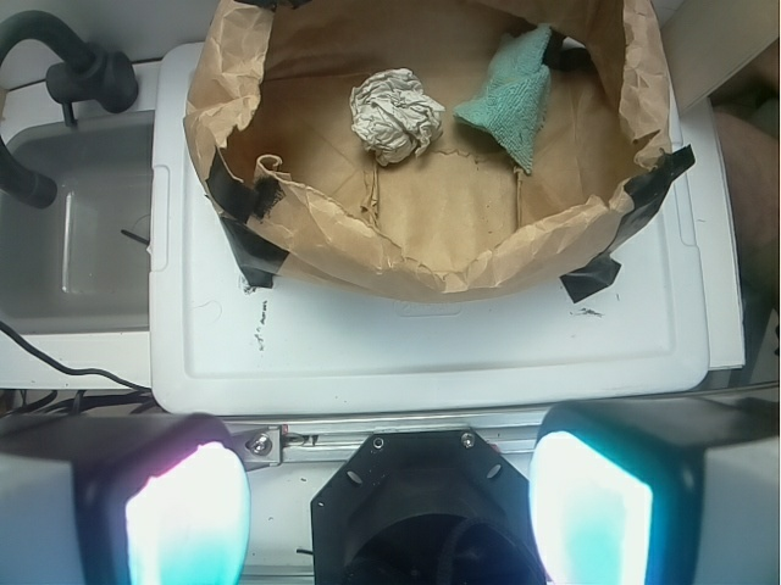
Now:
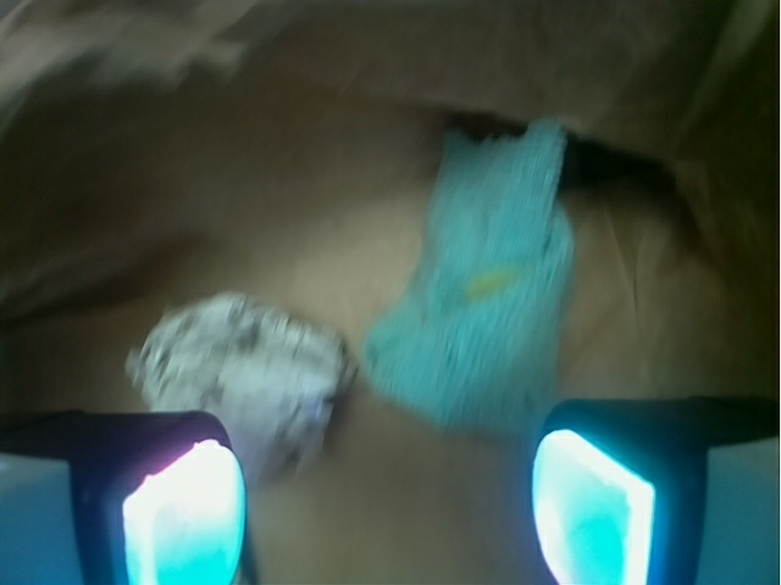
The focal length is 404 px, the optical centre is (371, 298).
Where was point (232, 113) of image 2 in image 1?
out of view
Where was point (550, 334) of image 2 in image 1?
[534, 106]
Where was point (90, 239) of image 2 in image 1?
[332, 44]
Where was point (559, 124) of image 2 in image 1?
[548, 25]
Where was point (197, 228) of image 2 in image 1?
[380, 53]
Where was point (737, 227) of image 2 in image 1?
[613, 75]
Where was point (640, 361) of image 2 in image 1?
[573, 152]
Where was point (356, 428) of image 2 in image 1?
[437, 156]
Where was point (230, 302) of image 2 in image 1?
[405, 71]
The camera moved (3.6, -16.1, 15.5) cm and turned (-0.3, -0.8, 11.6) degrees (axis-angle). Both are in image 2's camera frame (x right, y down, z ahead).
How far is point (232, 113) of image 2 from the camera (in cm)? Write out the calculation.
Match in image 1: out of view, so can't triangulate
Estimated depth ≈ 11.4 cm
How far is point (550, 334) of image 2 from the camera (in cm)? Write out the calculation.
Match in image 1: (534, 106)
Lens distortion: small
With the camera's turn undone = (534, 106) rotated by (0.3, 0.8, -11.6) degrees = (498, 73)
Shift in y = 73 - 334 = -261 px
Pixels from centre = 73 - 298 = -225 px
Depth = (focal length × move down - pixels from centre × move ahead) / shift = (404 × (-16.1) - (-225) × 15.5) / (-261) = (-6504.4 - (-3487.5)) / (-261) = -3016.9 / (-261) = 11.6 cm
